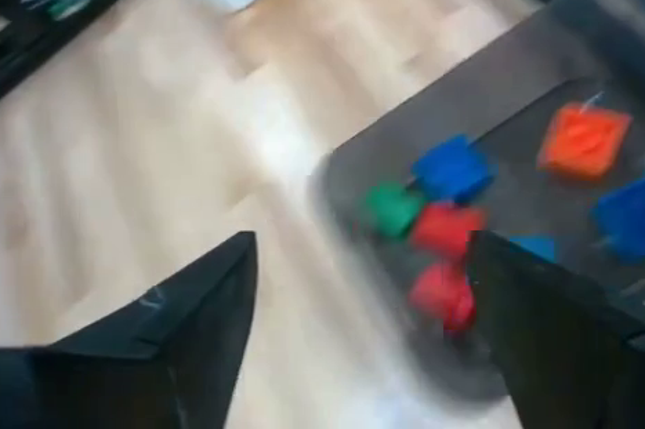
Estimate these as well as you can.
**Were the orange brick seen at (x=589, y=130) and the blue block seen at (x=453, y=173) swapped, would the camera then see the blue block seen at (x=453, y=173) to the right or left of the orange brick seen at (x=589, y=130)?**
right

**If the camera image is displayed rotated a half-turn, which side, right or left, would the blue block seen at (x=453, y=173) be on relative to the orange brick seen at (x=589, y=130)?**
right

